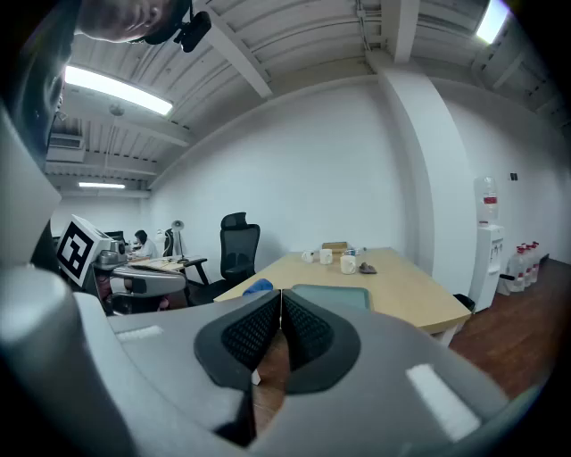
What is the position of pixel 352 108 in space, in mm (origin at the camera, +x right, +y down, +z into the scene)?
(731, -1261, 1074)

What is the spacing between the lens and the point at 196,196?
2.091 metres

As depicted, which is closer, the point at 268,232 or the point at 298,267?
the point at 298,267

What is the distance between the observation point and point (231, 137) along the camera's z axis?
170.8 centimetres

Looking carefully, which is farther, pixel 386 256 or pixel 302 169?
pixel 302 169

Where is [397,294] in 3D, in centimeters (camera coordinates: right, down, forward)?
(45.7, 28.1, 41.4)

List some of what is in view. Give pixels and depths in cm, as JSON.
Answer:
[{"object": "tray", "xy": [333, 295], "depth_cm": 52.8}]

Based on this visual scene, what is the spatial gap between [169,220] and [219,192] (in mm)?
1935

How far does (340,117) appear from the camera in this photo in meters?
1.135

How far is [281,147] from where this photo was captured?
1.422 meters

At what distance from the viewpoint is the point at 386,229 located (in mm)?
1078

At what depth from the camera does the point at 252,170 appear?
159.7 cm

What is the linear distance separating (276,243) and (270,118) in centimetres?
157.8

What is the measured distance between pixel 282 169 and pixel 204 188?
140.7 centimetres

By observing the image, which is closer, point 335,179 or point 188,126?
point 335,179

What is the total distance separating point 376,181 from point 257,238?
4.116 feet

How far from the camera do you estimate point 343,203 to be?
1.222 m

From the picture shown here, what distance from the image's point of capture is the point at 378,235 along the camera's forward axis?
1111 mm
